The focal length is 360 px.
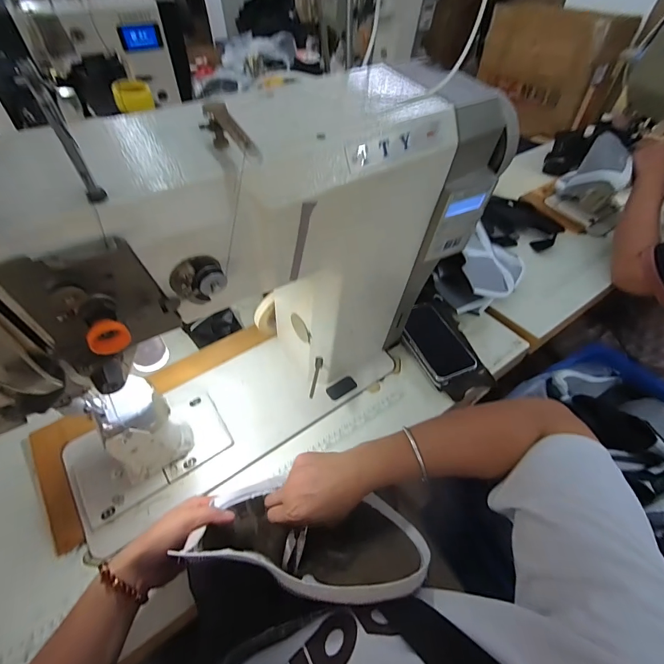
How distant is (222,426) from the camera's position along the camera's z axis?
56.4cm

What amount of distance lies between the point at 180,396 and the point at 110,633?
294mm

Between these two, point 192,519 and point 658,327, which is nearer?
point 192,519

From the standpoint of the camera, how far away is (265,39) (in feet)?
5.733

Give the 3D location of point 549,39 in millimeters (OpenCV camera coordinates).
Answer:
(1054, -1421, 1686)

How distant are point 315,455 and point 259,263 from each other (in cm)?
25.6

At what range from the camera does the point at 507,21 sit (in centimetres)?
174.4

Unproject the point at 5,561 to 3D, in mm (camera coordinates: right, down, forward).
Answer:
(-500, 350, 554)

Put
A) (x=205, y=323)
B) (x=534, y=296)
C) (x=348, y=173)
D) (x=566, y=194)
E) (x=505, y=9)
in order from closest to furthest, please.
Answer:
1. (x=348, y=173)
2. (x=205, y=323)
3. (x=534, y=296)
4. (x=566, y=194)
5. (x=505, y=9)

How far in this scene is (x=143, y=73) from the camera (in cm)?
140.3

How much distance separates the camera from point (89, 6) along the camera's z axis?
120.6cm

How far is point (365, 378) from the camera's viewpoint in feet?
2.073

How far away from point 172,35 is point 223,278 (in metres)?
1.661

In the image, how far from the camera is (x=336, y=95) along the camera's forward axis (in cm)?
30.1

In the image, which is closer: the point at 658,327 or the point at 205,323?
the point at 205,323

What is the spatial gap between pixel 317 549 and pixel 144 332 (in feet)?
0.999

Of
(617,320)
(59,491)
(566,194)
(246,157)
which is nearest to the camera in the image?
(246,157)

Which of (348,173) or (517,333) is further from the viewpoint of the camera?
(517,333)

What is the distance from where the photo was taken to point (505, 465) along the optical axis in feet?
1.259

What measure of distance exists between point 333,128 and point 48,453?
593 millimetres

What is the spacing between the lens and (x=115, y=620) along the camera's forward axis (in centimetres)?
35.3

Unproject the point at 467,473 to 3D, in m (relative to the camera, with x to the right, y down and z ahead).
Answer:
(0.150, 0.156, 0.396)

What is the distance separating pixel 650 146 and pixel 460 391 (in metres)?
0.713
